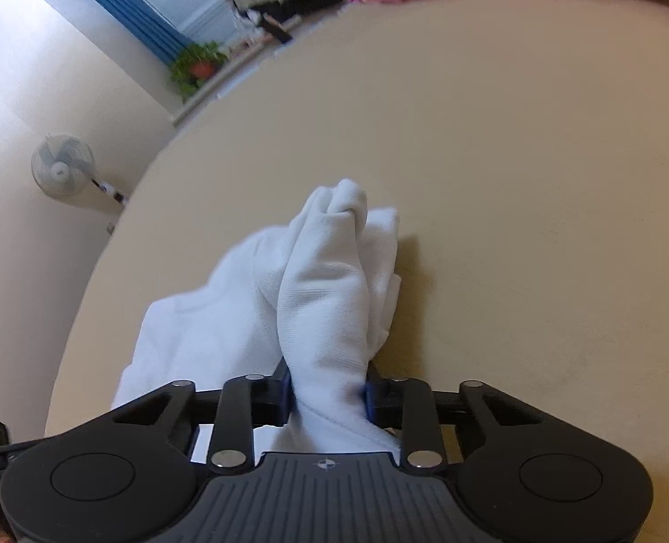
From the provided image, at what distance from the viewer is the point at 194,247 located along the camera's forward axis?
0.434 m

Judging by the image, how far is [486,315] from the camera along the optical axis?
0.531 ft

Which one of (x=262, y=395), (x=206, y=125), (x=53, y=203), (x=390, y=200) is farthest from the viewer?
(x=53, y=203)

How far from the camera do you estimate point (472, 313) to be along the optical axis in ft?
0.549

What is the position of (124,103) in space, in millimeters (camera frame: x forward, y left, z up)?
(1541, 1272, 1043)

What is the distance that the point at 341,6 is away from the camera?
4.466 ft

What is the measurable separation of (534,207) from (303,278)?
0.151 m

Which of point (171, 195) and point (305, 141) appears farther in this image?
point (171, 195)

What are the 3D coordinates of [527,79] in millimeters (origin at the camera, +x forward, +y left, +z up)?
(248, -191, 192)

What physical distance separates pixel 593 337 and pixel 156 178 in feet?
3.890

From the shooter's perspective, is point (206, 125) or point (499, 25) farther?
point (206, 125)

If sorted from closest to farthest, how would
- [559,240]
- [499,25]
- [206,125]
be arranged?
[559,240] → [499,25] → [206,125]

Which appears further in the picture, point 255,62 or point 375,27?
point 255,62

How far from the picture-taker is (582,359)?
11.9 centimetres

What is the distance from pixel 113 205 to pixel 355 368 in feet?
7.606

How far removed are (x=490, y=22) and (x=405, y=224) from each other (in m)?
0.421

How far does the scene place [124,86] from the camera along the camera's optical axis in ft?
4.851

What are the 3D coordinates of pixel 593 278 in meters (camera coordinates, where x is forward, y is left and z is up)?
(0.134, -0.134, -0.002)

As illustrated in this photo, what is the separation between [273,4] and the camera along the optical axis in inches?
55.53

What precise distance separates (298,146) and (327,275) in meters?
0.340

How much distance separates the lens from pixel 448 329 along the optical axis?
0.171m

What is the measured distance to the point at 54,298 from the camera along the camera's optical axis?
1.380m

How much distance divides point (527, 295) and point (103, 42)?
2.408 metres
